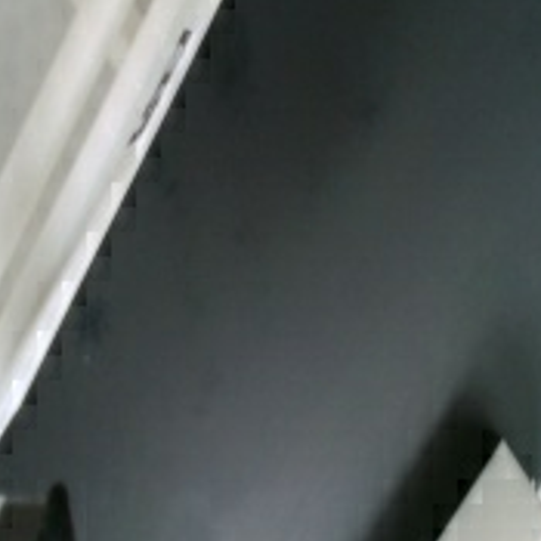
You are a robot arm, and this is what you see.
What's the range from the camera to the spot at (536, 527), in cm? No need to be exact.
14 centimetres, roughly.
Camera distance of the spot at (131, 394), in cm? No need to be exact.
Close to 15 centimetres.
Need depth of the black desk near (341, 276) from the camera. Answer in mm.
It's 150 millimetres away.
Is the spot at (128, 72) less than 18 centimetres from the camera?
yes
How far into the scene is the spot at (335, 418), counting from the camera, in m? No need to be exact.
Roughly 0.16 metres from the viewpoint.
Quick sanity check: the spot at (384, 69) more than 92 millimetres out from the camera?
yes
